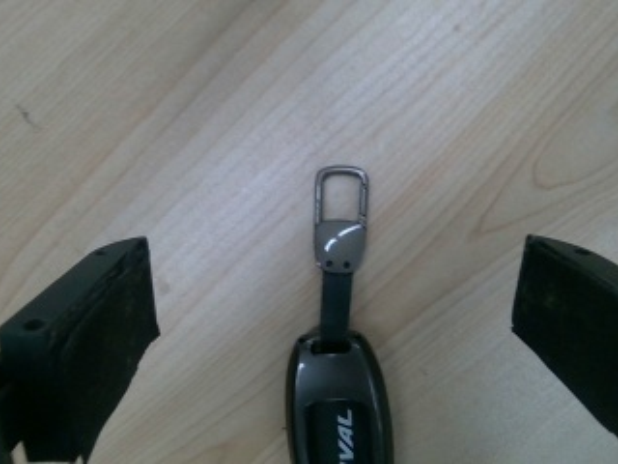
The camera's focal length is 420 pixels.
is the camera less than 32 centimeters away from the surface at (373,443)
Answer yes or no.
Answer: Yes.
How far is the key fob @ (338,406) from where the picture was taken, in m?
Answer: 0.163 meters.
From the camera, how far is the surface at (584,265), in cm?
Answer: 8.2 centimeters.
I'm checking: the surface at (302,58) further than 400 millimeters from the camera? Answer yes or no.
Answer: No.
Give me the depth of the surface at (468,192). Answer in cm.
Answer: 17.0 centimeters.
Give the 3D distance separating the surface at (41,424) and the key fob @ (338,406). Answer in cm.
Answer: 12.1 centimeters.
